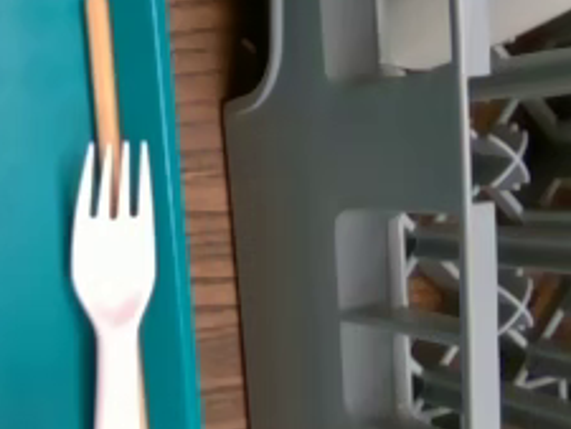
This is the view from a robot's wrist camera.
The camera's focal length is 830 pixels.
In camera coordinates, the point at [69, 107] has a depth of 25 centimeters.
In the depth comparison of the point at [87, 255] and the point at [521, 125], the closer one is the point at [87, 255].
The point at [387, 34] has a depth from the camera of 23 centimeters.
